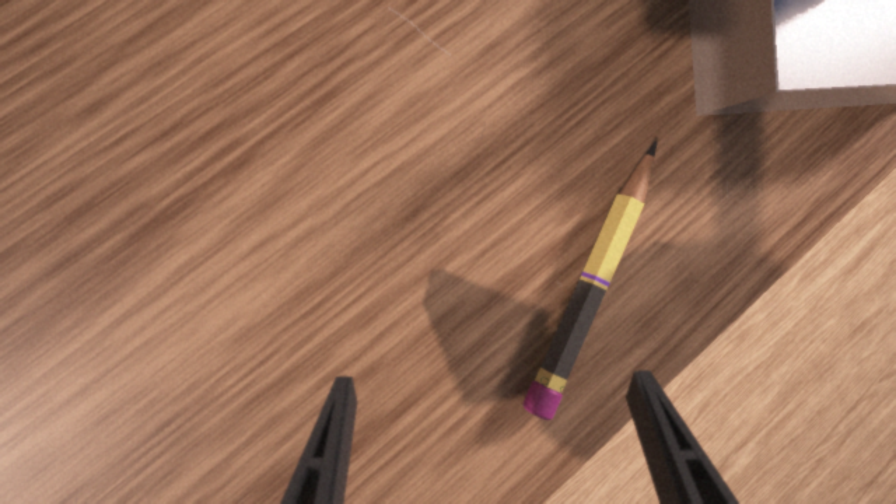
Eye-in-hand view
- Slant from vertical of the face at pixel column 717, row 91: 0 degrees
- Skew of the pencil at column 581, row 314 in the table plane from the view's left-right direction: 65 degrees
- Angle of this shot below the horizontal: 76 degrees
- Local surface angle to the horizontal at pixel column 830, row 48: 0 degrees
